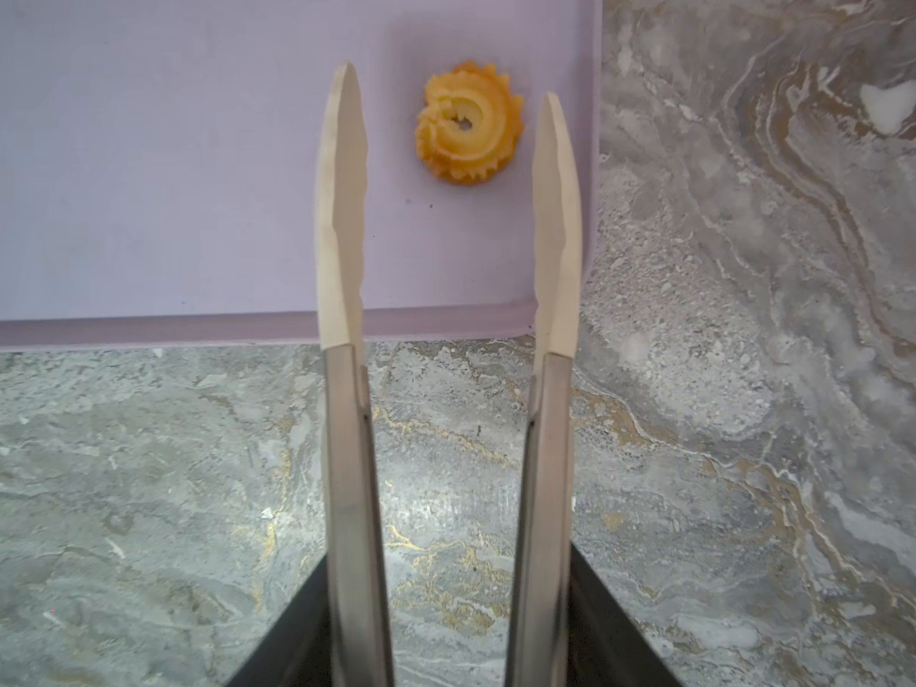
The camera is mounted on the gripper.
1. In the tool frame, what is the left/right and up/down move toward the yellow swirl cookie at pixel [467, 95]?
0.1 centimeters to the left, then 10.0 centimeters up
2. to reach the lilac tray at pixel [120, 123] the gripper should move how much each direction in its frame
14.2 centimeters to the left, then 9.2 centimeters up, then 11.5 centimeters forward
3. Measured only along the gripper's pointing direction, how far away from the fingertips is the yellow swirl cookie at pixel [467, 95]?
10.6 centimeters
